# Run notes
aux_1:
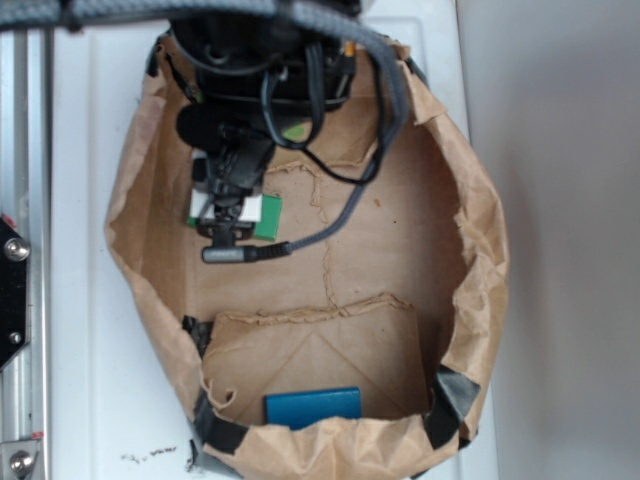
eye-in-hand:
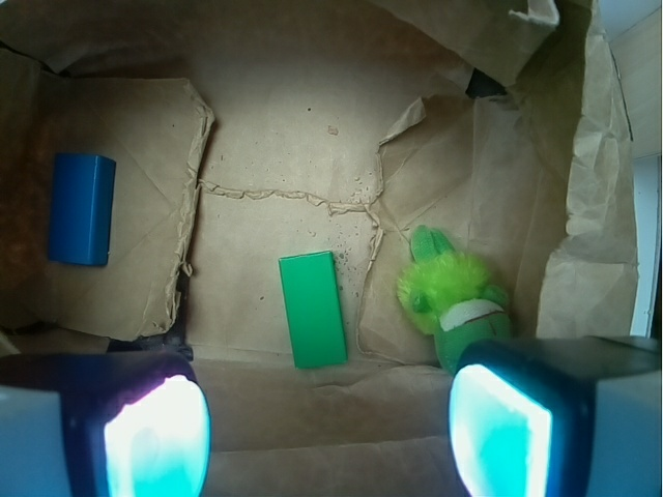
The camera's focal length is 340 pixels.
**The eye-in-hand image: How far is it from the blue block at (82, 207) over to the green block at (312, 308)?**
Measured in 3D, the distance from the blue block at (82, 207) to the green block at (312, 308) is 145 millimeters.

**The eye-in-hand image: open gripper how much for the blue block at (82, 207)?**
A grasp on the blue block at (82, 207) requires a jaw opening of about 35 millimeters.

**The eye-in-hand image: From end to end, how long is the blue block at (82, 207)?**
The longest side of the blue block at (82, 207) is approximately 65 millimeters.

